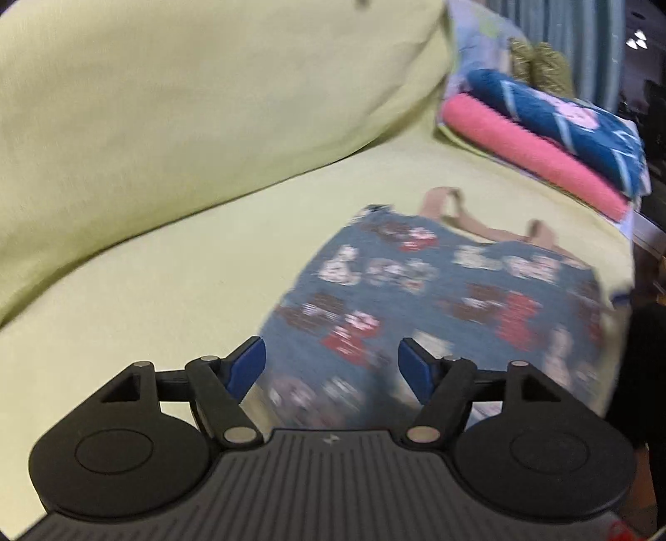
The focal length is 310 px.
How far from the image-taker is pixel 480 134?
60.1cm

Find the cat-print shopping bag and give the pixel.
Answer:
(450, 308)

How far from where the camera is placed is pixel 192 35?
27.6cm

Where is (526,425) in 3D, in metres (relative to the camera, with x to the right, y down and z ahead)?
(0.044, 0.035, 0.055)

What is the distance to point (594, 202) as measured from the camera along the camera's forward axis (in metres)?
0.46

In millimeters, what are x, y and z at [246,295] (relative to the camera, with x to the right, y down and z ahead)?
(-79, 22, 272)

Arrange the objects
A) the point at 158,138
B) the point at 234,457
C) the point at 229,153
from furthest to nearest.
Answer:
the point at 229,153, the point at 158,138, the point at 234,457

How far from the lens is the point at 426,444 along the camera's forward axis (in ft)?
0.18

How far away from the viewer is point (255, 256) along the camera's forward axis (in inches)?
12.33

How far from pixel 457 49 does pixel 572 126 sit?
31.9cm

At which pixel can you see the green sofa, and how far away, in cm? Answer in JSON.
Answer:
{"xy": [175, 266], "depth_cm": 30.3}

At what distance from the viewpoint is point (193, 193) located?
1.326 feet

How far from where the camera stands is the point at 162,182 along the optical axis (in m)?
0.36

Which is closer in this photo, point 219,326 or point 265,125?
point 219,326

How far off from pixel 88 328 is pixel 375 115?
565 millimetres

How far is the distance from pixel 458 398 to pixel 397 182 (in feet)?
1.35

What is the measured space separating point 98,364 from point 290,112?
0.42 meters

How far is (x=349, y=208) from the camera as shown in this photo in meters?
0.38

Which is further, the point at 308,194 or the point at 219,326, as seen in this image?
the point at 308,194
